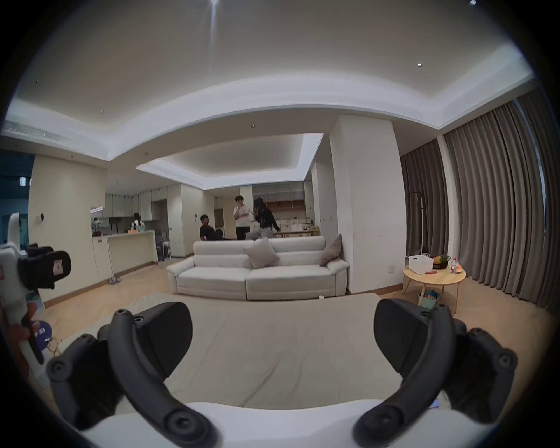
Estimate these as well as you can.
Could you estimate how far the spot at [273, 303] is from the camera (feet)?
3.7ft

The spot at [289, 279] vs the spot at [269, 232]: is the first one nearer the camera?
yes

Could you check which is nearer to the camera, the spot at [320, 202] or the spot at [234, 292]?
the spot at [234, 292]

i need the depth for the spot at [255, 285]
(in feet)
6.6ft

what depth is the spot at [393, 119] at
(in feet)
5.5ft

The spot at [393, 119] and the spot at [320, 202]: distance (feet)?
8.0ft

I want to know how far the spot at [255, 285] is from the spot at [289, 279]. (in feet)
1.5ft

